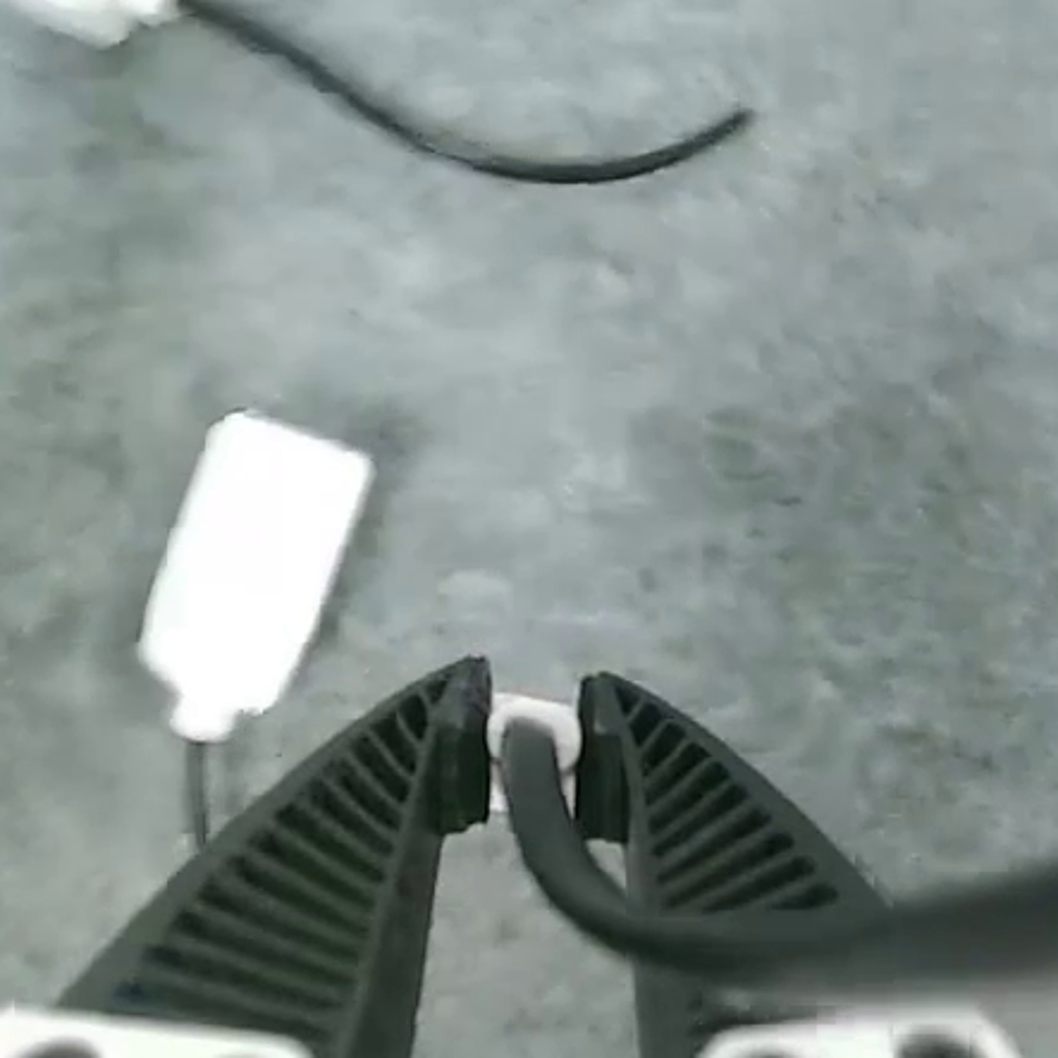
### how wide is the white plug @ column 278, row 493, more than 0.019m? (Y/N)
Y

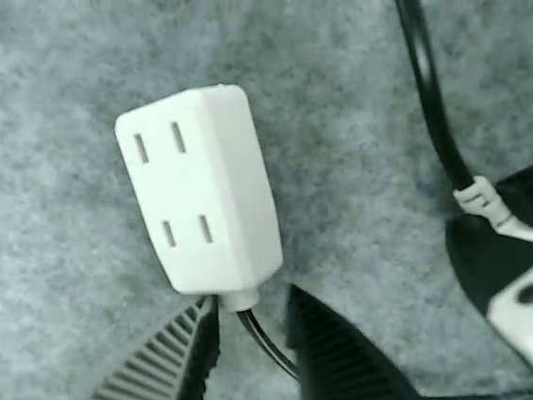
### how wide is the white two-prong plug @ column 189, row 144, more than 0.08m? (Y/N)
N

